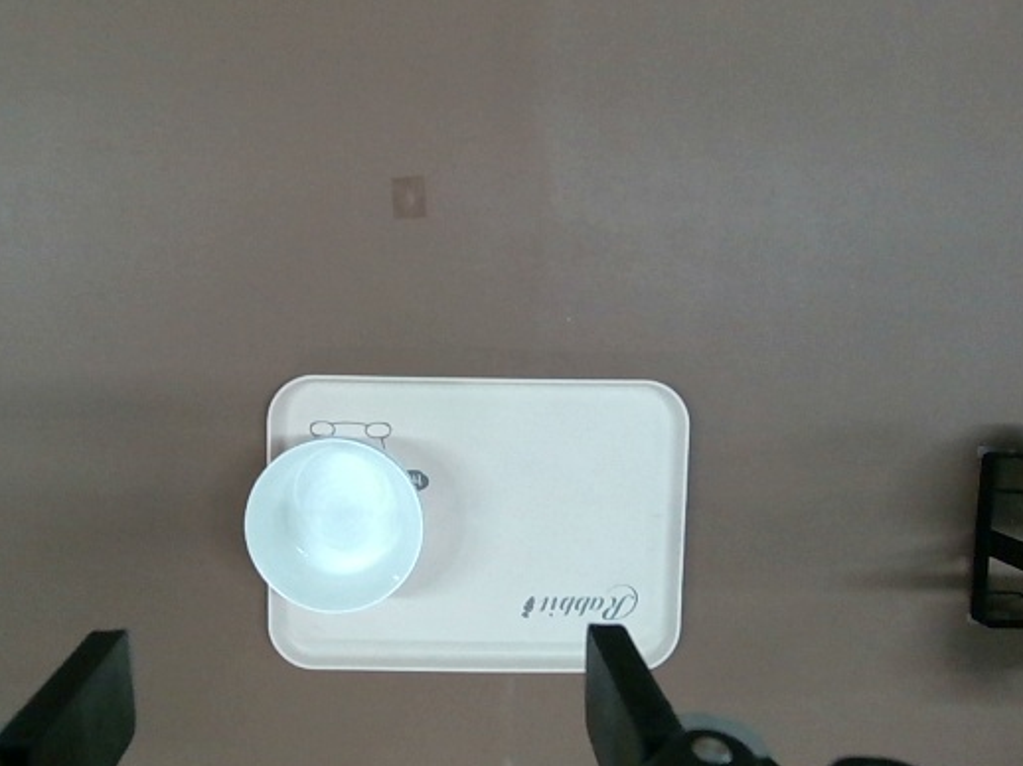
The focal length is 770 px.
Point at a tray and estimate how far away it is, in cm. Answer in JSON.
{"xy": [551, 480], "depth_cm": 56.3}
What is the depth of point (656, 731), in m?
0.11
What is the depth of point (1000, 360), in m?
0.56
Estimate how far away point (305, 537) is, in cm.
54.9
